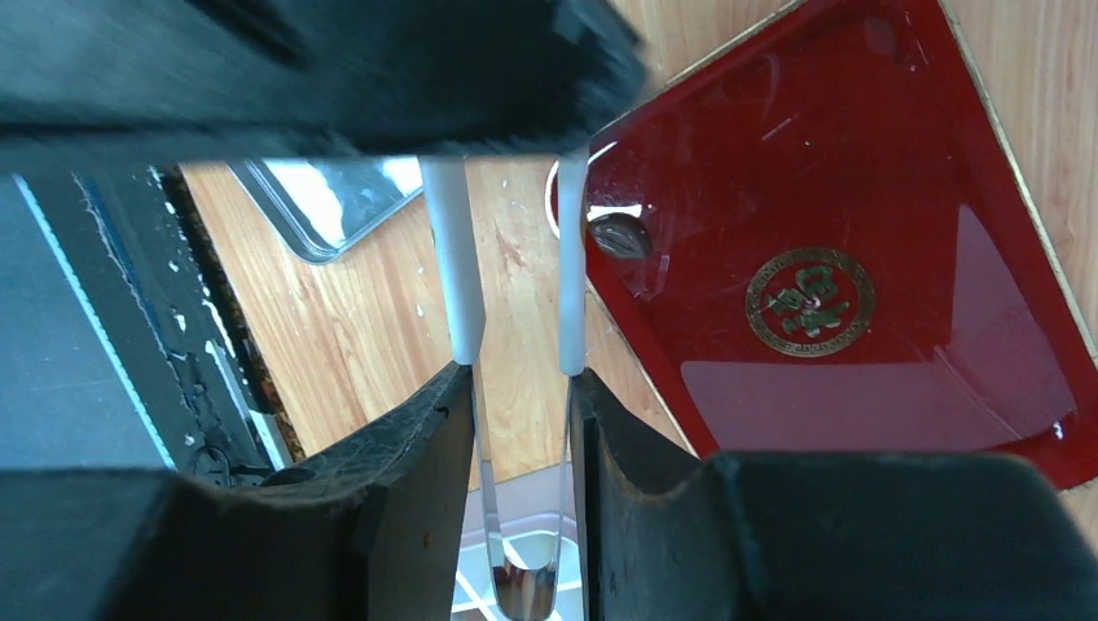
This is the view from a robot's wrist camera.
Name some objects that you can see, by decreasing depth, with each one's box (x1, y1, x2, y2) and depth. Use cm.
- dark oval stone: [588, 212, 653, 260]; 26.9 cm
- red tray: [588, 0, 1098, 486]; 24.5 cm

